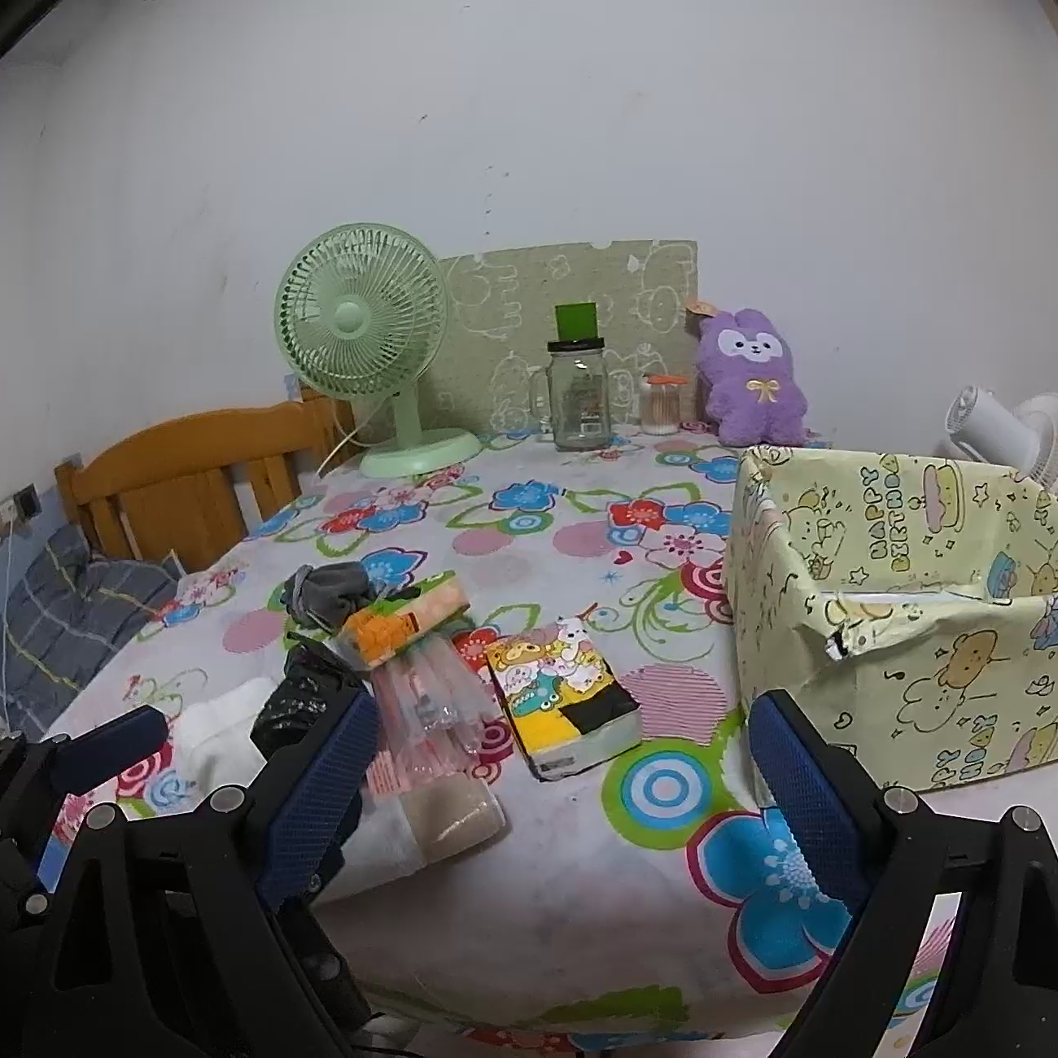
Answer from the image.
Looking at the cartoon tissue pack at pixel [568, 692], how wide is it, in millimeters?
Around 51 mm.

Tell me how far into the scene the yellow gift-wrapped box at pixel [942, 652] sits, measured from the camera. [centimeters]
Around 11.8 cm.

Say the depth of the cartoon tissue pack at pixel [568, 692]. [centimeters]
Around 21.4 cm.

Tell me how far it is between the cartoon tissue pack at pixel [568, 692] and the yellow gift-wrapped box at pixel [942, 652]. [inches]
Around 6.0 in.

